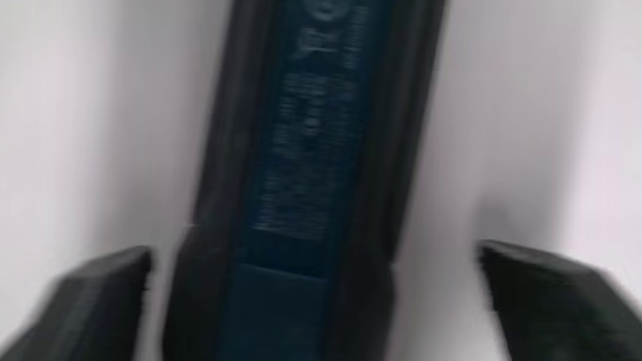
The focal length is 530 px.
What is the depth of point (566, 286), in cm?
7.3
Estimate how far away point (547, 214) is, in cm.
10.7
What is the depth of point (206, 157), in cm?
8.4
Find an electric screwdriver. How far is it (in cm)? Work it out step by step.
Position in the image: (283, 293)
Endpoints: (197, 199), (397, 237)
Apparent size = √((397 - 197)² + (237 - 199)²) = 204 px
Real size ≈ 3.2 cm
Depth = focal length × real size / apparent size = 530 × 3.2 / 204 = 8.3 cm
